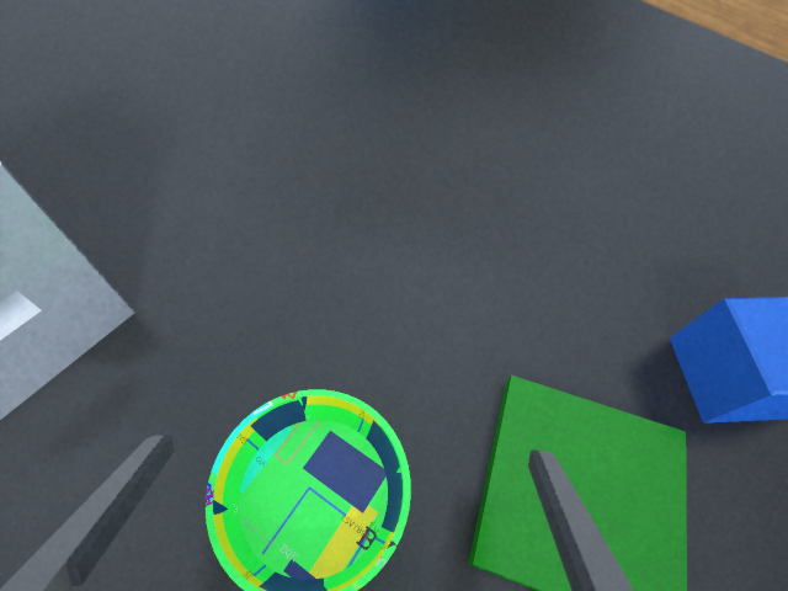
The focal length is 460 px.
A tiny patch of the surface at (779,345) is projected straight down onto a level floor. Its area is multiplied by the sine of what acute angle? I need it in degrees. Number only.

90

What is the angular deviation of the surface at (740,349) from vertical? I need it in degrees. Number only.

1

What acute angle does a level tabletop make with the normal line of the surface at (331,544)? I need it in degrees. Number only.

90

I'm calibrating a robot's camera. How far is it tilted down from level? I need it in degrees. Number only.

59

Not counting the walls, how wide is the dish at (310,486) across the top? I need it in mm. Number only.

50

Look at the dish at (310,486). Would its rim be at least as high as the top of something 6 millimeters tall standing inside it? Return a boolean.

true

